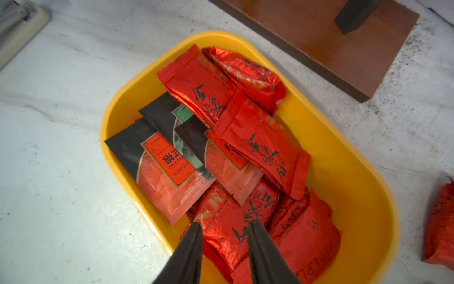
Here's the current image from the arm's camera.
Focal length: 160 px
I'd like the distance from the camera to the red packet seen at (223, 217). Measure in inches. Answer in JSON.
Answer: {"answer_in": 5.4}
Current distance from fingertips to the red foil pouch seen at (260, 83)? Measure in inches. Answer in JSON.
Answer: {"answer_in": 4.5}
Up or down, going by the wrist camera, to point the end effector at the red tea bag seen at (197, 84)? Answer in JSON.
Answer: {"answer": "up"}
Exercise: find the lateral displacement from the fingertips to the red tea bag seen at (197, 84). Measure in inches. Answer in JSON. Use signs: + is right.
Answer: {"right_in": -1.0}
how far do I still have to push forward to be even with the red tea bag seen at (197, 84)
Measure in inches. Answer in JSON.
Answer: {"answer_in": 3.6}
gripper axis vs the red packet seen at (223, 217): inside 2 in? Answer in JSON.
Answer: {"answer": true}
